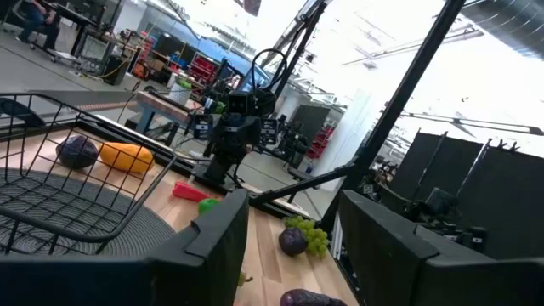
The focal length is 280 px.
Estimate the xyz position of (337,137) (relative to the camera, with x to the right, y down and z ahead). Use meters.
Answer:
(1.048, -0.303, 4.570)

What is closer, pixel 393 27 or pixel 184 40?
pixel 393 27

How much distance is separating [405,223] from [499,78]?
4148 millimetres

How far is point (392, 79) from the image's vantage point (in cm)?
425.1

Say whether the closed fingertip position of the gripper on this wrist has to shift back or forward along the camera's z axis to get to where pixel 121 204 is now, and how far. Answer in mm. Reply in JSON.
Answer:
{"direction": "forward", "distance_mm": 350}

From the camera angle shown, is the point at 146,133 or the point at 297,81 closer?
the point at 146,133

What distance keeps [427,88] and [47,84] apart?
5.362 m

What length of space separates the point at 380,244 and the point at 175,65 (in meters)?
5.065

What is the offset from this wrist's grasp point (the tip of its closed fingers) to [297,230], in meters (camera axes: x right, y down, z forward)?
(0.041, 0.147, 0.497)

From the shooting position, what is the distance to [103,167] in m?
0.544

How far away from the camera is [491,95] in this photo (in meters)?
3.482

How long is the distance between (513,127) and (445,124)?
92.4cm

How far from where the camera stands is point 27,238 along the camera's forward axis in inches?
12.22

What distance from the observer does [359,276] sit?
88mm

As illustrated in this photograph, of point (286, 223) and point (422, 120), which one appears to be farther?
point (422, 120)

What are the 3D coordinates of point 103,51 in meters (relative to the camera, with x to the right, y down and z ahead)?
(-2.860, -1.747, 4.575)

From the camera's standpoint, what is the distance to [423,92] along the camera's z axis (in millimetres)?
4522

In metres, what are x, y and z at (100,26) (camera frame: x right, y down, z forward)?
(-2.813, -2.094, 4.429)

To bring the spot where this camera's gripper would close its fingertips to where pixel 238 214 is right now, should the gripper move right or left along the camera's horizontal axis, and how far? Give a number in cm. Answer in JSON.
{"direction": "left", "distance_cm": 2.1}

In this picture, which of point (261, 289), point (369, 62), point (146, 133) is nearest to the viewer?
point (261, 289)

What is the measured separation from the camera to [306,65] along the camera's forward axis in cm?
470.1

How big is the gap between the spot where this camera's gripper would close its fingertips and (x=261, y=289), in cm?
38.5

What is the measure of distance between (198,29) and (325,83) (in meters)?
2.366

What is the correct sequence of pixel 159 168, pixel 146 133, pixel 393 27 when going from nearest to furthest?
pixel 159 168
pixel 146 133
pixel 393 27

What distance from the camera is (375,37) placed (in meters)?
4.124

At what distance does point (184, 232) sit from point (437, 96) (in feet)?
16.765

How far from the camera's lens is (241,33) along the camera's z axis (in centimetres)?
462.5
